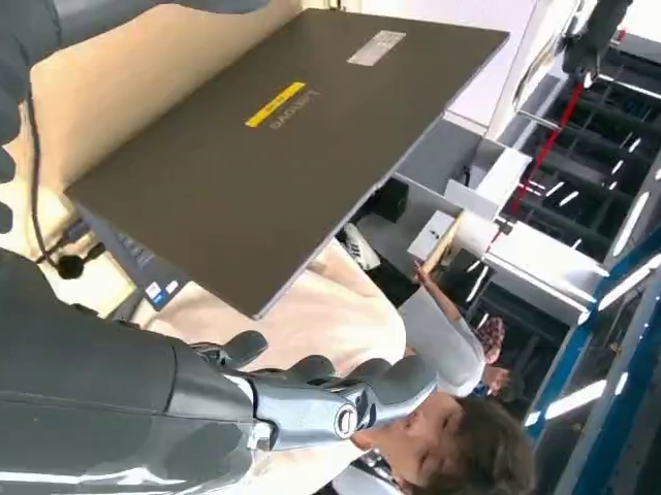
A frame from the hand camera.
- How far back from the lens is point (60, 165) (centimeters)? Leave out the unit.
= 38
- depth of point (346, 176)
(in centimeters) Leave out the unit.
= 33
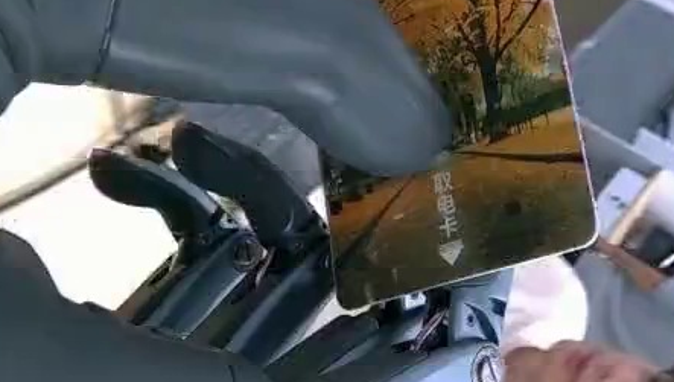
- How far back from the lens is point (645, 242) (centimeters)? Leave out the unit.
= 307
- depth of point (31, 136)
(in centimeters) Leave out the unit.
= 45
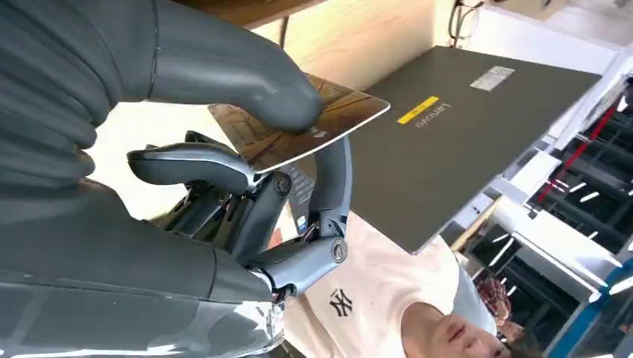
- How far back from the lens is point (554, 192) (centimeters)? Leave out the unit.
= 491
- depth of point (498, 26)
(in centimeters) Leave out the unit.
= 58
